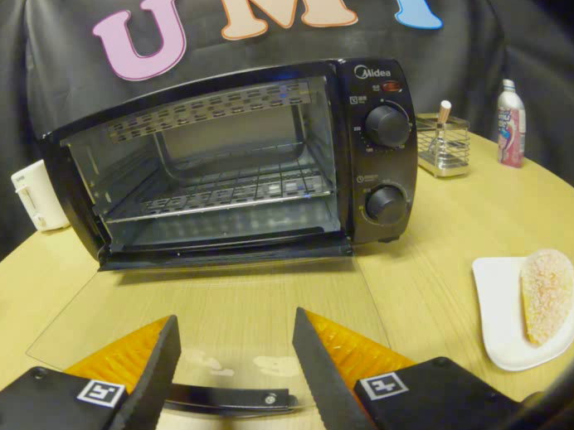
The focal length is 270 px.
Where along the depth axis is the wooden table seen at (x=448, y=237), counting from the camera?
0.276 m.
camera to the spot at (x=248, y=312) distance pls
0.213 m.
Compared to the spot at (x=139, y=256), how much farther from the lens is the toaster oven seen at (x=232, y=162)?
0.182 m.
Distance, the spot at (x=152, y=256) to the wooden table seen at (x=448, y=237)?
0.331 m.
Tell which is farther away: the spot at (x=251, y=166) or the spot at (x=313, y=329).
The spot at (x=251, y=166).
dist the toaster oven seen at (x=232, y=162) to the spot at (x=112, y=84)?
0.539 m.
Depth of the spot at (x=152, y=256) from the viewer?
0.257 m.
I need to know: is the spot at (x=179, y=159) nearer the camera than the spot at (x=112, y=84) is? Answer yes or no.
Yes.
